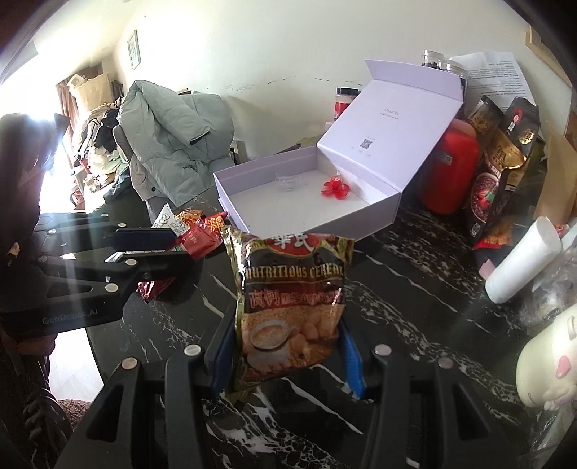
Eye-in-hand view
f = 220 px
<question>What distance separates point (217, 117) from the camera?
Options: 36.7cm | 54.3cm | 24.8cm | 80.4cm</question>
<answer>80.4cm</answer>
<question>What distance separates point (466, 269) from the camera?
Options: 70.2cm | 117.9cm | 24.9cm | 41.8cm</question>
<answer>24.9cm</answer>
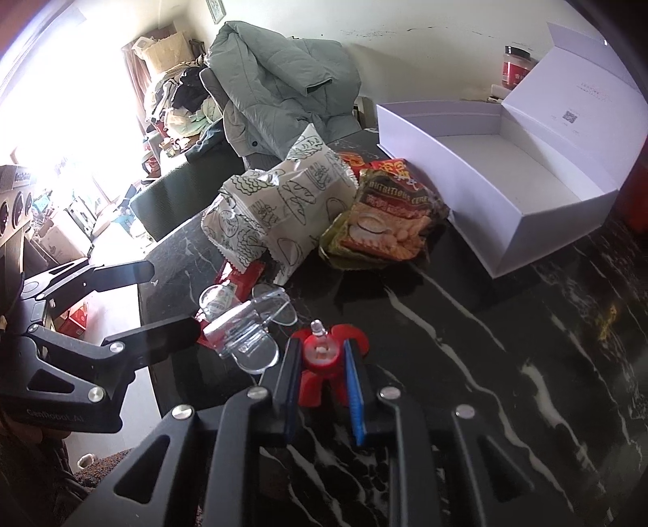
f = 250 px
<question>What distance separates point (126, 218) from the camera?
Options: 59.4cm | 35.6cm | 99.0cm | 165.1cm</question>
<answer>165.1cm</answer>
<question>What distance separates point (316, 337) from the camera?
Options: 11.9cm | 90.7cm | 46.1cm | 23.4cm</question>
<answer>11.9cm</answer>
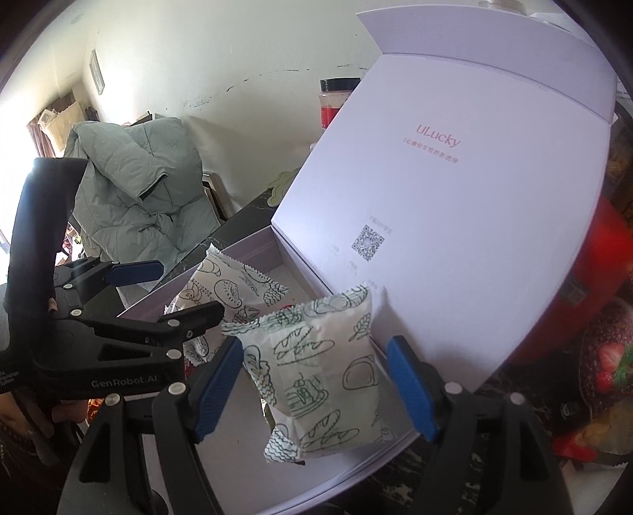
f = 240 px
<question>What distance separates point (446, 107) from the camera?
Options: 3.5cm | 12.1cm | 6.5cm | 1.9cm</question>
<answer>12.1cm</answer>
<question>What distance separates point (248, 228) from the camera?
Options: 34.2cm | 23.2cm</question>
<answer>34.2cm</answer>
